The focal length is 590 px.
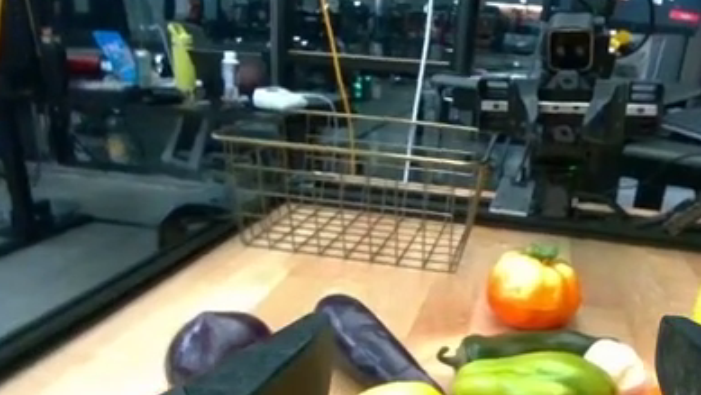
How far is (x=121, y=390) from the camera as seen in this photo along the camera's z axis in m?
0.393

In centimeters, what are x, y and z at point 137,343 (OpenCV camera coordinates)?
(-15.2, 10.7, 44.8)

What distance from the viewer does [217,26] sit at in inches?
121.55

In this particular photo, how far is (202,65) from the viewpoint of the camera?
8.555ft

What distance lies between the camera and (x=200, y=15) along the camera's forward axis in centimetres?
306.9

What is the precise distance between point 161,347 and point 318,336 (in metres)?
0.380

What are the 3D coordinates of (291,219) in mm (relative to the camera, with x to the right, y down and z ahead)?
(-65, 26, 695)

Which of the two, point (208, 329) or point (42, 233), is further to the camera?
point (42, 233)

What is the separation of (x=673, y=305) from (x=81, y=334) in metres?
0.501

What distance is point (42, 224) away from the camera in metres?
2.770

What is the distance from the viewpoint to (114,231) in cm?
273.7

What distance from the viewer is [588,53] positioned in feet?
1.808

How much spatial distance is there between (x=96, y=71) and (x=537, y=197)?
2.320 meters

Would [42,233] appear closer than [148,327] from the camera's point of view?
No

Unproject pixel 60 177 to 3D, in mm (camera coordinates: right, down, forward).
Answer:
(-1441, -91, 3228)

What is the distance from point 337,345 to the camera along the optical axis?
1.328 feet

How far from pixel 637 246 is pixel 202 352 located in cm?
53.2

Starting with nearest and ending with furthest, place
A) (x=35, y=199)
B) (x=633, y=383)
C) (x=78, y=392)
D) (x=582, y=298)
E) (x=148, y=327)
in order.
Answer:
(x=633, y=383)
(x=78, y=392)
(x=148, y=327)
(x=582, y=298)
(x=35, y=199)

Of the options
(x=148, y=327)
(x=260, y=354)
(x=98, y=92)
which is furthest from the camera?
(x=98, y=92)

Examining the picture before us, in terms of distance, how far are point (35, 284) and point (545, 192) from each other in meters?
2.056

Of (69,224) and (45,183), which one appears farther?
(45,183)

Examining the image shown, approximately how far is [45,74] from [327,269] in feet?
7.082

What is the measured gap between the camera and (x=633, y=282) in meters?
0.551
